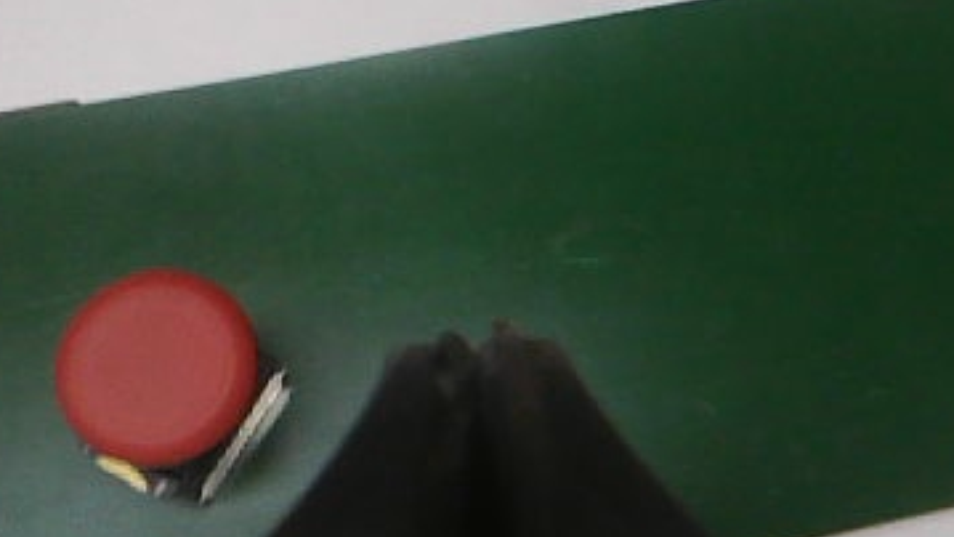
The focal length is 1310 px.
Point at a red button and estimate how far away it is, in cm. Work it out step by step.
Pixel: (160, 349)
Edges: (57, 368), (256, 368)
Size in pixels = 256 - 57 = 199 px
Real size ≈ 4.0 cm
Depth = focal length × real size / size in pixels = 1310 × 4.0 / 199 = 26.3 cm
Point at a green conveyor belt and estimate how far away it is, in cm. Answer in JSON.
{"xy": [803, 216], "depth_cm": 35.2}
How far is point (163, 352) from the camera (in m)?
0.27
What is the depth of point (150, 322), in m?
0.27
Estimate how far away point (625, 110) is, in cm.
35.9
